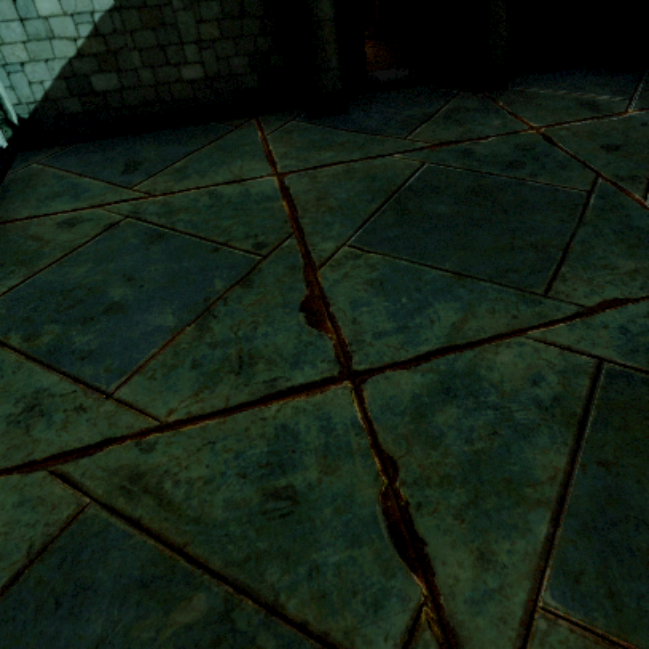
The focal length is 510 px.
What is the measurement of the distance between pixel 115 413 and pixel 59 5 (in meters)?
6.89

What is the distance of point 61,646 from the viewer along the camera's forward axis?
3367 millimetres

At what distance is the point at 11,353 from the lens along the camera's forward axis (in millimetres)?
5239

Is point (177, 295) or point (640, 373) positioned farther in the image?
point (177, 295)

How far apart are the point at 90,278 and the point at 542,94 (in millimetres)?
8206

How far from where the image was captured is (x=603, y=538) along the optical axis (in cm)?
336

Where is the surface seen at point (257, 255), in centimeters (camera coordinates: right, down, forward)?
(-76, -83, 600)

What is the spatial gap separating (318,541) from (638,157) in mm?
6883

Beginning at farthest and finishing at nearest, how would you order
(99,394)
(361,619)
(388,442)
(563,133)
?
(563,133) → (99,394) → (388,442) → (361,619)

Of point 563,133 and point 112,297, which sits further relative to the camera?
point 563,133

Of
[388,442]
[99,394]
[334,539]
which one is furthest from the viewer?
[99,394]

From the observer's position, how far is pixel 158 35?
8.27 m

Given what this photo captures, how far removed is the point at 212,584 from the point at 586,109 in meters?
8.92

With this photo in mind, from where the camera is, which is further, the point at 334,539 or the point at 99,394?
the point at 99,394

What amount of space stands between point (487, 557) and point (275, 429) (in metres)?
1.82

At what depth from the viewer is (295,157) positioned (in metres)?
7.79

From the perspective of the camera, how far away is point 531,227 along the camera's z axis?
5.89 metres

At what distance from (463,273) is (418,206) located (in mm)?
1468

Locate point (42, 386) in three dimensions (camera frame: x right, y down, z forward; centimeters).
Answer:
(-248, 52, 488)

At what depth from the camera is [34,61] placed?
8.19 meters

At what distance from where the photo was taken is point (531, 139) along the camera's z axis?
7.57 metres

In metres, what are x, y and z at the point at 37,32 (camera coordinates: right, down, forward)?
(-4.43, -4.57, 7.96)

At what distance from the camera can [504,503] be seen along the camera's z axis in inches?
142
